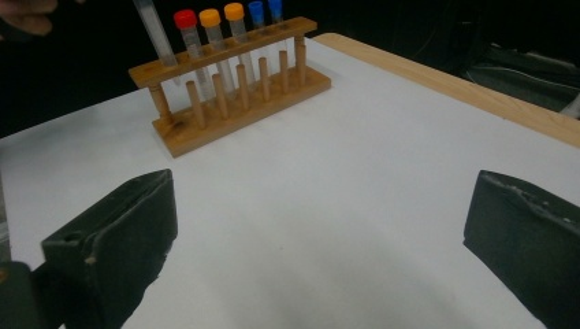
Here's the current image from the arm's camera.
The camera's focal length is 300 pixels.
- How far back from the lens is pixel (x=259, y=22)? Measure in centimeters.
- approx. 36 centimeters
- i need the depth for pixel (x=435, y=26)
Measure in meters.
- approx. 1.33 meters
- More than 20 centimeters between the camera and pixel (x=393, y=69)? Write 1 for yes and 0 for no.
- 1
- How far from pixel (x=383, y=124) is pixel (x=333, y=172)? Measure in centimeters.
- approx. 11 centimeters
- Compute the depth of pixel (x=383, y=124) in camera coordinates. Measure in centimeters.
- approx. 37 centimeters
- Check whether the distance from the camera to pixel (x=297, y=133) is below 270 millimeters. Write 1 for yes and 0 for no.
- 0
